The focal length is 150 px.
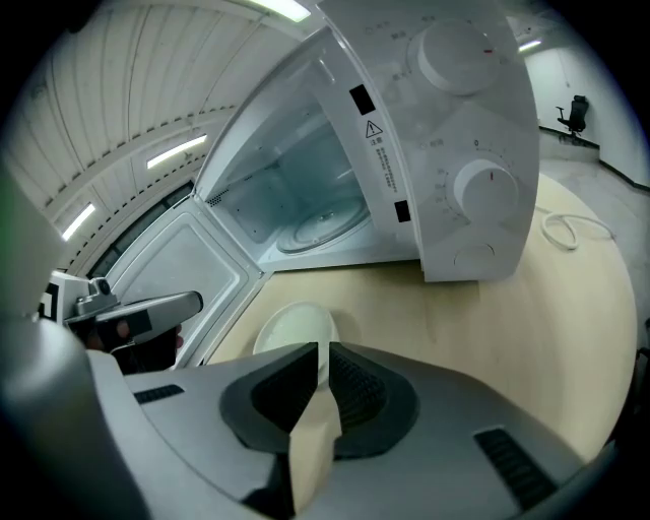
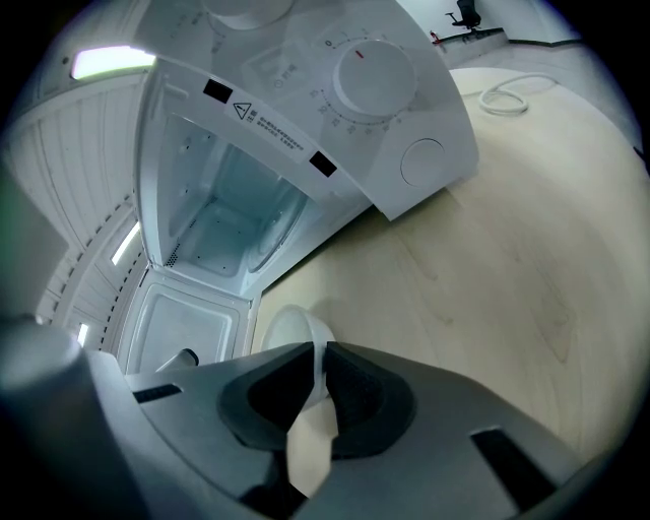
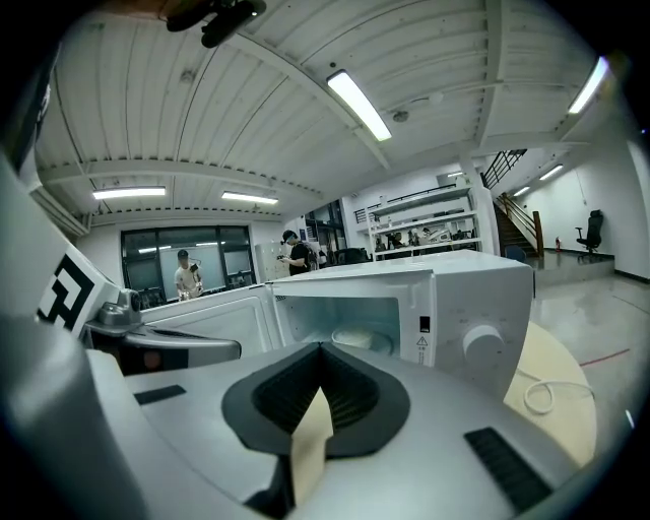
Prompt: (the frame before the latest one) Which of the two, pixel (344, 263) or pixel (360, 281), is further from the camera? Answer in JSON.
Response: {"answer": "pixel (344, 263)"}

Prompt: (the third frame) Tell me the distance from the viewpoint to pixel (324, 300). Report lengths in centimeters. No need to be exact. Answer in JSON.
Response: {"answer_cm": 53}

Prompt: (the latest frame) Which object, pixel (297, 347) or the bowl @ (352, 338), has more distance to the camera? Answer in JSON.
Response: {"answer": "bowl @ (352, 338)"}

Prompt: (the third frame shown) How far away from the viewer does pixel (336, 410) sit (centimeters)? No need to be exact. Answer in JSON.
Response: {"answer_cm": 8}

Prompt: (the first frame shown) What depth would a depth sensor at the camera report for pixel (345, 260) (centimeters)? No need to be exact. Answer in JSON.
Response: {"answer_cm": 22}

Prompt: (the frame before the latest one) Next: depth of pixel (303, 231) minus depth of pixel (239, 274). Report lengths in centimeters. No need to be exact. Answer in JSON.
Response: {"answer_cm": -15}

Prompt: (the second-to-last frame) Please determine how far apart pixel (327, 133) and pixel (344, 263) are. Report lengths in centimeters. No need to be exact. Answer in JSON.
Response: {"answer_cm": 13}

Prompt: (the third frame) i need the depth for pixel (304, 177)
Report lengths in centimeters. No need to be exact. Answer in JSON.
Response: {"answer_cm": 302}

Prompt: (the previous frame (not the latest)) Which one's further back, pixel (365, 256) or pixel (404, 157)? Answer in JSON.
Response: {"answer": "pixel (365, 256)"}

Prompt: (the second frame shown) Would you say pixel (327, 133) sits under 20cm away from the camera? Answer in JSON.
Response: {"answer": true}

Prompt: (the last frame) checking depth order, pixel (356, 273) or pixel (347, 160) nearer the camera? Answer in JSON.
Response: {"answer": "pixel (356, 273)"}

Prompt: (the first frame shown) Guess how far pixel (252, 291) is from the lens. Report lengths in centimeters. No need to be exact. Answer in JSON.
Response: {"answer_cm": 34}

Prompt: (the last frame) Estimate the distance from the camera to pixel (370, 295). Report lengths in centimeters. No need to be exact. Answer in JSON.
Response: {"answer_cm": 20}

